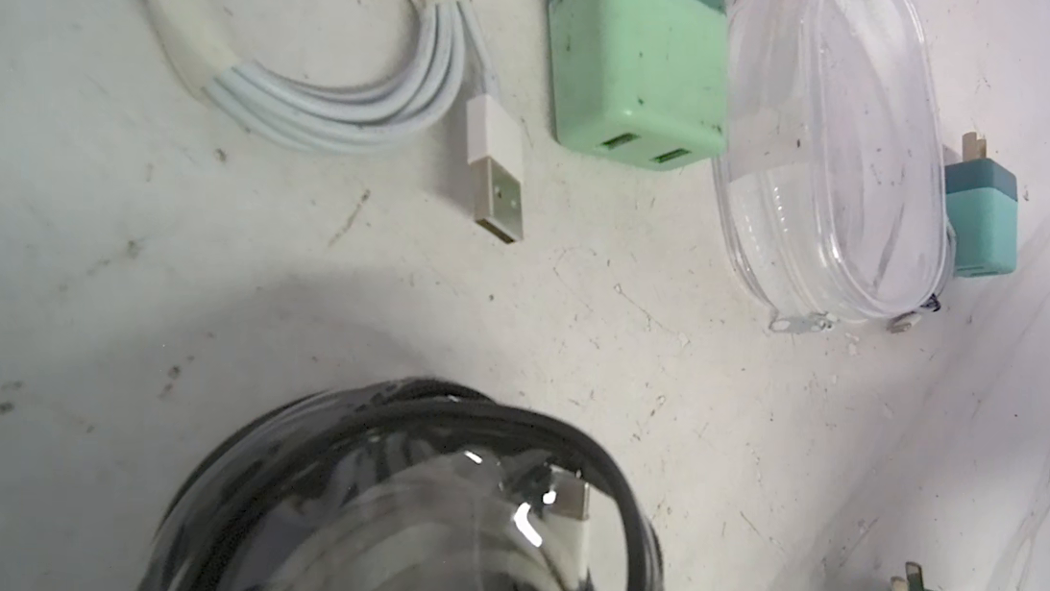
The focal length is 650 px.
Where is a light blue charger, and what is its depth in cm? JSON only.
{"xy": [980, 219], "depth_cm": 29.4}
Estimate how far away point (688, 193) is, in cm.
19.3
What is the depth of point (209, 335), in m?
0.109
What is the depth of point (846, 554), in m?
0.243
